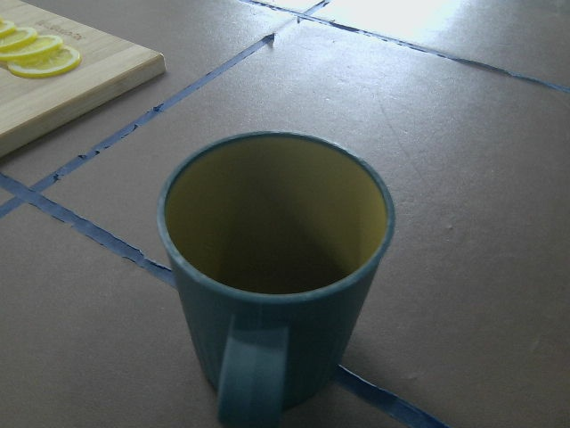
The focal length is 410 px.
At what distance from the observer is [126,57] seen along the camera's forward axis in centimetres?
38.3

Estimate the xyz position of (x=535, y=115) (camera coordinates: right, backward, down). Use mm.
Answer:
(231, -381, -93)

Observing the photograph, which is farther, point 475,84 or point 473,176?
point 475,84

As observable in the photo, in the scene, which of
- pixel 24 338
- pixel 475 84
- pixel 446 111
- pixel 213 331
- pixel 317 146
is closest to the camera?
pixel 213 331

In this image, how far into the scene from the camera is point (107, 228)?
25.6 centimetres

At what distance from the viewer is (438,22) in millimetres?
527

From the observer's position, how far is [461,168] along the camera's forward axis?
12.53 inches

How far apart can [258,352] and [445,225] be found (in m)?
0.20

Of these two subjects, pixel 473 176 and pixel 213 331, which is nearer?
pixel 213 331

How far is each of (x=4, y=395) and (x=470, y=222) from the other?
0.28 m

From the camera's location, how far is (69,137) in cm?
31.8

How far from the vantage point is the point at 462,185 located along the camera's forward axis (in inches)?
11.96

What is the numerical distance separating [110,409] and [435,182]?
250 millimetres

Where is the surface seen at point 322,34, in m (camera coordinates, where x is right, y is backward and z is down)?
(0.043, -0.481, -0.211)

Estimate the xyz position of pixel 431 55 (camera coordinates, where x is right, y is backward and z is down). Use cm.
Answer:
(16.1, -45.7, -17.7)

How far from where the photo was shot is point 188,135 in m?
0.33

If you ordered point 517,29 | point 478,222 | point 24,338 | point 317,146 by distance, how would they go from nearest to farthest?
point 317,146 → point 24,338 → point 478,222 → point 517,29

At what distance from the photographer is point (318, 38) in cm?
47.0

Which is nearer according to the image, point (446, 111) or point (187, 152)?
point (187, 152)

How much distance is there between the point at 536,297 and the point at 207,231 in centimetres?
19.1

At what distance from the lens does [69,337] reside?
20.5 centimetres

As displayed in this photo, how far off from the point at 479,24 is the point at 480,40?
55 millimetres

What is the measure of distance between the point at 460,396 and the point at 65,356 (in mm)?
189
